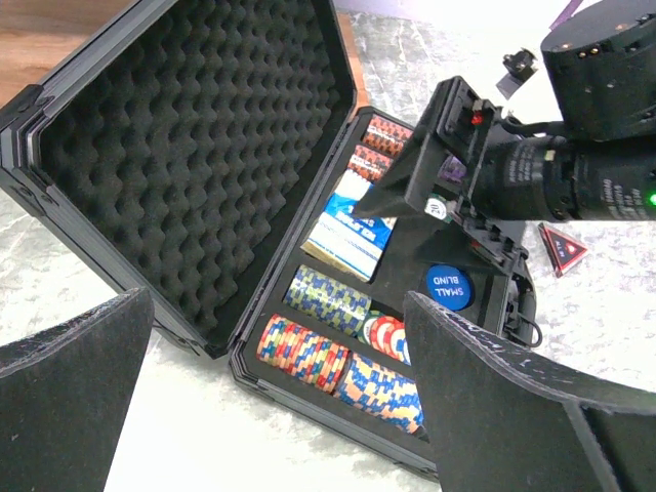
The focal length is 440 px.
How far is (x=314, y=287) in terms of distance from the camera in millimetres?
365

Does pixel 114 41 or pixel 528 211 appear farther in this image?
pixel 528 211

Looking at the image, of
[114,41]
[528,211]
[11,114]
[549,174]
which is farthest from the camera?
[528,211]

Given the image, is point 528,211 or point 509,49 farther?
point 509,49

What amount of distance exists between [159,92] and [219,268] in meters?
0.138

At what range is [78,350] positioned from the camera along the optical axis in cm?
9.5

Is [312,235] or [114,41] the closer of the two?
[114,41]

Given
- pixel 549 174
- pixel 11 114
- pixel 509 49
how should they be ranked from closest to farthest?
pixel 11 114 → pixel 549 174 → pixel 509 49

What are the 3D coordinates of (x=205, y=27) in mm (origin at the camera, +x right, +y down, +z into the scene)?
(-87, -155, 306)

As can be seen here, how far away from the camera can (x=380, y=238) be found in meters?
0.411

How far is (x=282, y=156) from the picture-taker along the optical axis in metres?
0.410

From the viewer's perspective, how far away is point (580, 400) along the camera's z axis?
65 millimetres

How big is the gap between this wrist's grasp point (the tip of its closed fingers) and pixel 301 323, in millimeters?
215

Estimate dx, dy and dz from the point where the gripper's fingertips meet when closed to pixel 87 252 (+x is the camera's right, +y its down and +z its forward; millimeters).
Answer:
(-119, -15, 93)

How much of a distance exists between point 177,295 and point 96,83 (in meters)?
0.149

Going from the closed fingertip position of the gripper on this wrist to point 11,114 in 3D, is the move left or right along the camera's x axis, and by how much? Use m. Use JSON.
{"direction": "left", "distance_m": 0.134}

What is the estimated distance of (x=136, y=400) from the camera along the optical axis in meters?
0.349

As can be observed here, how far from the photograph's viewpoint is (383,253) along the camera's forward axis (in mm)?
416

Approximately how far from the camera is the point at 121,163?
25.8cm

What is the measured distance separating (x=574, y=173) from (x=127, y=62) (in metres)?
0.271

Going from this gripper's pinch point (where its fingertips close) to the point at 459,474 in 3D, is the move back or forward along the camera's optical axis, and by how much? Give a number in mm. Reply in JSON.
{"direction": "back", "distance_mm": 47}

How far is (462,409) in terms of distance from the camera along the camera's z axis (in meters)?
0.100

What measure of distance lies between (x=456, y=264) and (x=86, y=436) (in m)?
0.334

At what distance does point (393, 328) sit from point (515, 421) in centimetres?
32.0

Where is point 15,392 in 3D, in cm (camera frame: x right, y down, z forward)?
(-5.5, 2.6, 7.3)

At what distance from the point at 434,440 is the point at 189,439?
0.286 meters

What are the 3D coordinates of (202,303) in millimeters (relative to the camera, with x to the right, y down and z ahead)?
(-97, 45, 334)
